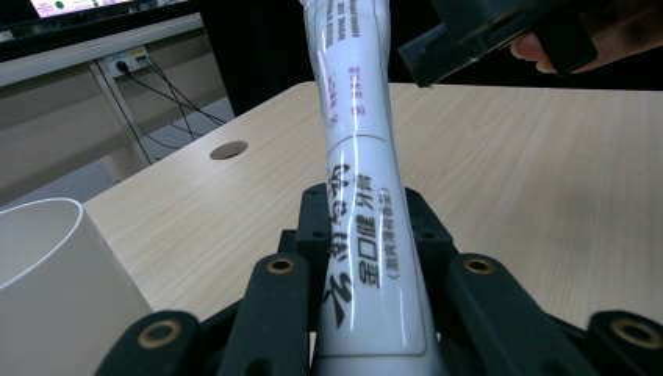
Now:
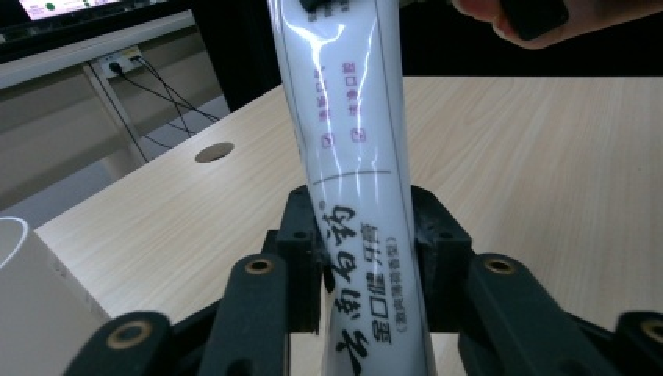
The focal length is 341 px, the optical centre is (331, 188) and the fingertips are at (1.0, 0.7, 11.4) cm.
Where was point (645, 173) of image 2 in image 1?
[643, 178]
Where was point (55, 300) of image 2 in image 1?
[104, 275]
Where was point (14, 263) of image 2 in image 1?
[71, 241]
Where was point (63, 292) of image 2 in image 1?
[110, 268]
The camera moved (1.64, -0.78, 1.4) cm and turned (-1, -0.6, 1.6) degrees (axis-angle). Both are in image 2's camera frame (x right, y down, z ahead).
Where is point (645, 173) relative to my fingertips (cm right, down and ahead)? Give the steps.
Same point in image 1: (643, 178)
Lens distortion: small
Without the rotation = (643, 178) rotated by (1, 0.6, -1.6) degrees = (649, 163)
Shift in y = 163 − 173 = -10 px
Pixels from centre = 163 − 188 = -25 px
Depth = (focal length × move down − pixels from centre × move ahead) / shift = (341 × (-0.78) − (-25) × 1.4) / (-10) = (-265.98 − (-35)) / (-10) = -230.98 / (-10) = 23.1 cm
Right of the camera ≈ 21.5 cm
Down from the camera ≈ -1.0 cm
From the fingertips = (right, down, depth) − fingertips = (21.5, -1.0, 23.1) − (1.0, 0.7, 11.4) = (20.5, -1.7, 11.7) cm
If I closed now, would that point be between the fingertips? no
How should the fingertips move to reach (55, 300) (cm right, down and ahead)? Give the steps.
Same point in image 1: (104, 275)
Lens distortion: small
Without the rotation = (104, 275) rotated by (1, 0.6, -1.6) degrees = (113, 274)
Shift in x = 113 − 55 = 58 px
Pixels from centre = 113 − 331 = -218 px
Depth = (focal length × move right − pixels from centre × move ahead) / shift = (341 × 1.64 − (-218) × 1.4) / 58 = (559.24 − (-305.2)) / 58 = 864.44 / 58 = 14.9 cm
Right of the camera = (x − centre x) × depth / focal length = (55 − 331) × 14.9 / 341 = -12.1 cm
Down from the camera = (y − centre y) × depth / focal length = (300 − 188) × 14.9 / 341 = 4.9 cm
From the fingertips = (right, down, depth) − fingertips = (-12.1, 4.9, 14.9) − (1.0, 0.7, 11.4) = (-13.1, 4.2, 3.5) cm
If I closed now, would that point be between the fingertips? no
